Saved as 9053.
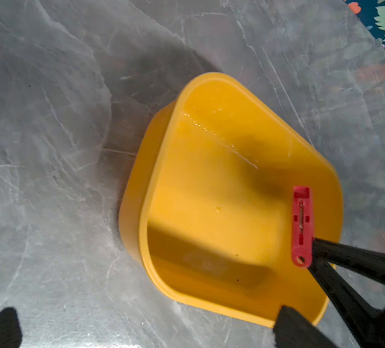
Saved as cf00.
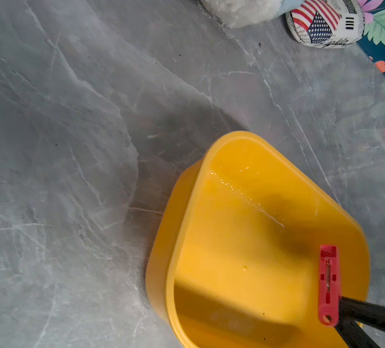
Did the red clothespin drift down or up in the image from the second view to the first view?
up
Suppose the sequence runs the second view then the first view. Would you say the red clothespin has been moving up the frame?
yes
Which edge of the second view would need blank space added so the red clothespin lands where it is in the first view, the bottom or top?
bottom
